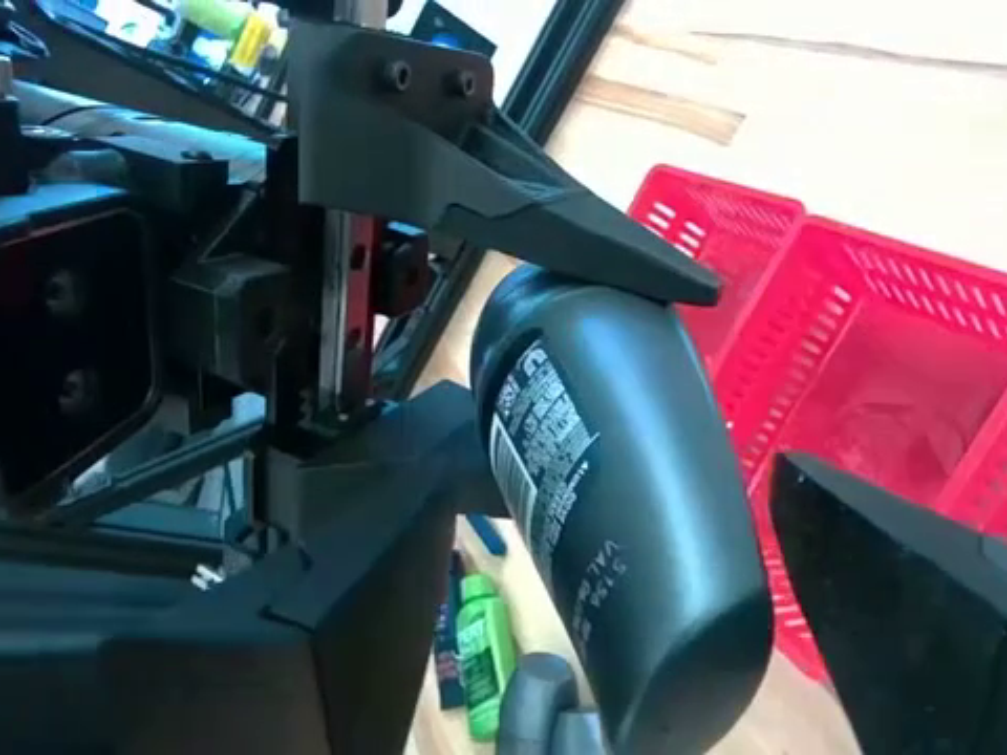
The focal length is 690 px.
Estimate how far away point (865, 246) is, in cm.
27.5
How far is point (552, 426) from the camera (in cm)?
10.6
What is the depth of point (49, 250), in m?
0.10
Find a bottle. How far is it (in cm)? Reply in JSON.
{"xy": [615, 464], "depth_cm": 9.5}
